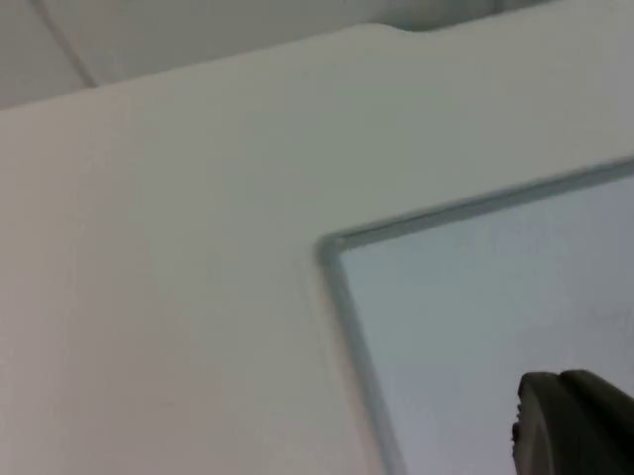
> How much further from the lens than pixel [307, 438] is pixel [536, 201]? I need it in meters.
0.070m.
> What's the distance from my viewpoint to pixel [534, 319]? I need it in meters.
0.429m.
> Give me the depth of pixel [190, 295]. I need it in meters.
0.462m.
> Estimate, in the real 3D scene, the distance from pixel [307, 438] to pixel [271, 267]. I need it in meters.
0.131m.
> what depth is pixel [271, 267] at
I need it in meters.
0.467m.
